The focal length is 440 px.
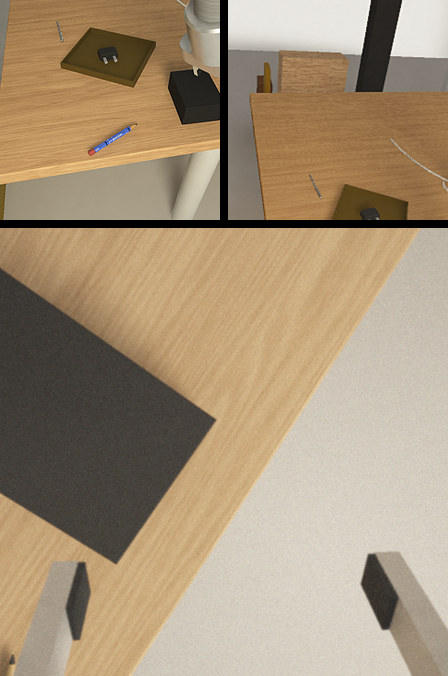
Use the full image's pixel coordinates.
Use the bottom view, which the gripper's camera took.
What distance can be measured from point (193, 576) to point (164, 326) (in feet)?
0.417

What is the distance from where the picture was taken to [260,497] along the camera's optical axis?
3.899 feet

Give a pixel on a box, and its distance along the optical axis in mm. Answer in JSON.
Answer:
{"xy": [53, 417], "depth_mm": 165}

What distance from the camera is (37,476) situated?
0.167 m

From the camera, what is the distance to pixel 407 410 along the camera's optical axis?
122.2cm

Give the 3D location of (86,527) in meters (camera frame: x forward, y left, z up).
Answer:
(0.172, 0.055, -0.030)

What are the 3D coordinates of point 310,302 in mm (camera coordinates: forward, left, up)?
(221, -42, 73)

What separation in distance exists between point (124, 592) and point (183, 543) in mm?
39

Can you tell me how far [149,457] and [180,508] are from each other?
2.26 inches

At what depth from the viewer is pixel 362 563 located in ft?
4.130

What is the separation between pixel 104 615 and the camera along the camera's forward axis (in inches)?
8.83

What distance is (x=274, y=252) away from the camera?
0.215m

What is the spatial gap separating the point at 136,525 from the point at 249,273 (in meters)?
0.131

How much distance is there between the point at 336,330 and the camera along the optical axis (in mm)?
224

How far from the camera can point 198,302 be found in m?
0.212
